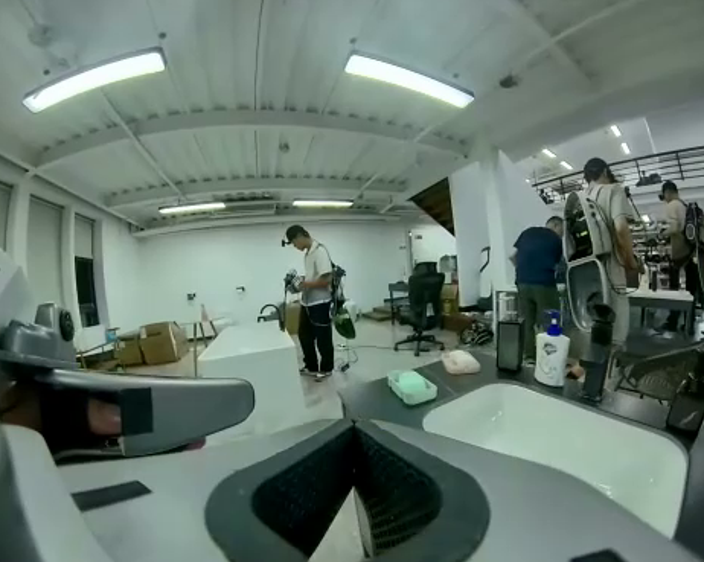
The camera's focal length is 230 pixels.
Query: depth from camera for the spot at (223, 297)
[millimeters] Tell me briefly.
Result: The depth of the spot at (223, 297) is 4827 millimeters.
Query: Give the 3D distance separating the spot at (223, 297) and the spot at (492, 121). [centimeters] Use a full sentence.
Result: The actual distance between the spot at (223, 297) and the spot at (492, 121) is close to 578 centimeters.
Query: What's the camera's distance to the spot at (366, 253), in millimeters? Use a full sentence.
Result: The z-distance from the camera to the spot at (366, 253) is 5617 millimeters.
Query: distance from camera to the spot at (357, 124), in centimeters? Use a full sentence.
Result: From the lens, the spot at (357, 124) is about 243 centimeters away.
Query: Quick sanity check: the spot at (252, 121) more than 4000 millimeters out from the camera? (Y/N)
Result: N
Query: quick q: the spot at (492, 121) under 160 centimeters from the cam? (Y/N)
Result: N
